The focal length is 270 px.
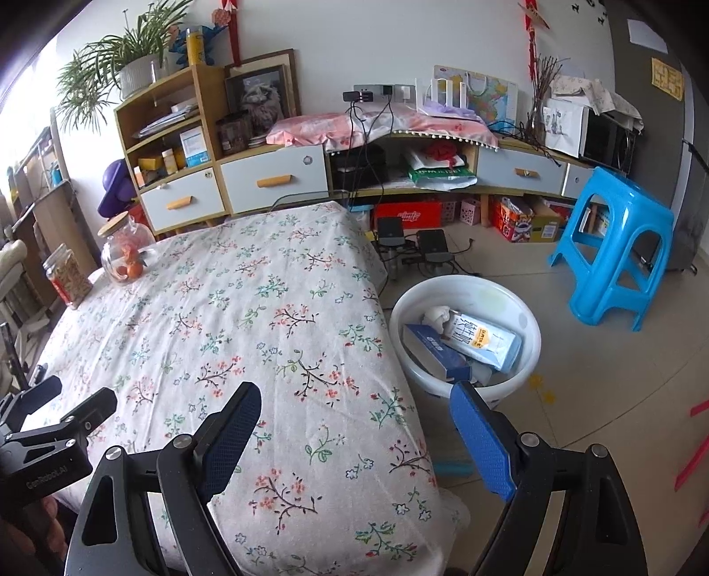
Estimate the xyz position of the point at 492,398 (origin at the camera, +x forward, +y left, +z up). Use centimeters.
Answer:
(23.8, -13.5, -8.6)

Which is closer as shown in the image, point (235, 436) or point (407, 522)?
point (235, 436)

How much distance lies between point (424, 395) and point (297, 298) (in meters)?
0.194

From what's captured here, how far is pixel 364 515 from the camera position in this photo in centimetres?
15.8

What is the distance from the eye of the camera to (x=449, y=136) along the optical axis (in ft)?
2.487

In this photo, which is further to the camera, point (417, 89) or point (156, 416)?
point (417, 89)

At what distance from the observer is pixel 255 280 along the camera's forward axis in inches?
14.86

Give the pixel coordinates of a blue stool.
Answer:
(616, 244)

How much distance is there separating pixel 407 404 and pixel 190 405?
0.219 meters

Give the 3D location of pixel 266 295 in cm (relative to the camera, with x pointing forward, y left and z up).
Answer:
(35.2, 12.0, 2.2)

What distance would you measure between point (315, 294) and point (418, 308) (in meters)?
0.141

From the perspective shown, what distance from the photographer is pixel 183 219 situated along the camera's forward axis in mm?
882

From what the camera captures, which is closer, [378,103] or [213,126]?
[213,126]

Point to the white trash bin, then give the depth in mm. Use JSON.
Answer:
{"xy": [530, 326], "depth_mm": 289}

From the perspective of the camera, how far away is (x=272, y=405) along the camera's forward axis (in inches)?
9.22

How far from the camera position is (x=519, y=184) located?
0.885m

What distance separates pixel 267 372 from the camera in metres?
0.262

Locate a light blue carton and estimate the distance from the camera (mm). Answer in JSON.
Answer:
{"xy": [485, 341], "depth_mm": 322}

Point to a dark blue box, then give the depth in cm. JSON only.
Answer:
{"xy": [432, 350], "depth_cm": 30.9}

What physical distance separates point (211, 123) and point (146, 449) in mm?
978

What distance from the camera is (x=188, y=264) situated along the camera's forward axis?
0.437 metres
